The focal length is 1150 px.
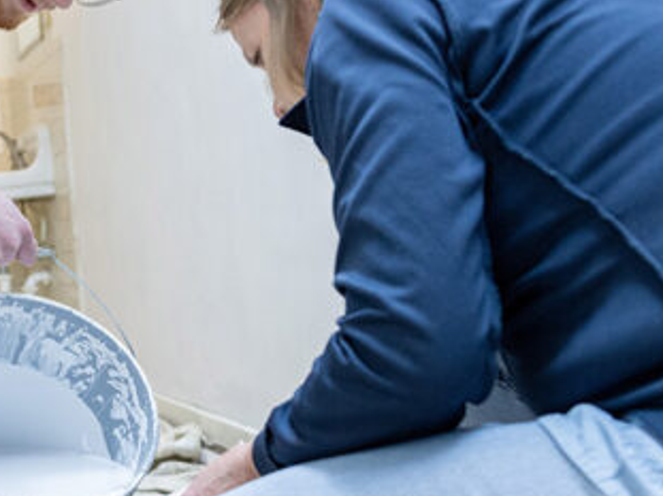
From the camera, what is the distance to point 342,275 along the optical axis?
80 cm

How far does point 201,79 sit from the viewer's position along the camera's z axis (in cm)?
267

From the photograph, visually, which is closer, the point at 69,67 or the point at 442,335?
the point at 442,335

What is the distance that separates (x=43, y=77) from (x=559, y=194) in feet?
12.6

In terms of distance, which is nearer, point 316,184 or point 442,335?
point 442,335

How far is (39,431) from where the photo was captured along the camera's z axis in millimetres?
1477

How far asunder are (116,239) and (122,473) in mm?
2231

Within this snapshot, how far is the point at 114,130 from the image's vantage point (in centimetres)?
344

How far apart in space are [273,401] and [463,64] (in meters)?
1.64

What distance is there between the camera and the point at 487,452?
799 millimetres

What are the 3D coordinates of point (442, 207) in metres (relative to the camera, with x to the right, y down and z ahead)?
(0.07, -0.03, 0.76)

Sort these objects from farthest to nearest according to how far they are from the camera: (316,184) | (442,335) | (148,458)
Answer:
(316,184) → (148,458) → (442,335)

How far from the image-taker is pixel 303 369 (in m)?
2.23

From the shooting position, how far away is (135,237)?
3.30 m

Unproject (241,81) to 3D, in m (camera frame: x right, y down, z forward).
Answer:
(-0.19, -0.35, 2.44)

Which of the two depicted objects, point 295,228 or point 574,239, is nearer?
point 574,239

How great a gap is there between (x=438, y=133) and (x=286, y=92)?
0.29 meters

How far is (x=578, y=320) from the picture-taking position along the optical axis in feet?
2.65

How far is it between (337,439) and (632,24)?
34 cm

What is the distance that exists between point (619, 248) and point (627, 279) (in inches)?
0.8

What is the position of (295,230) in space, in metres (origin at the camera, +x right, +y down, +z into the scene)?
(-0.07, -0.03, 2.22)

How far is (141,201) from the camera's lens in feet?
10.5

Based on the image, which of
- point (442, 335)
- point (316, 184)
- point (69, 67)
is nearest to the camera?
point (442, 335)
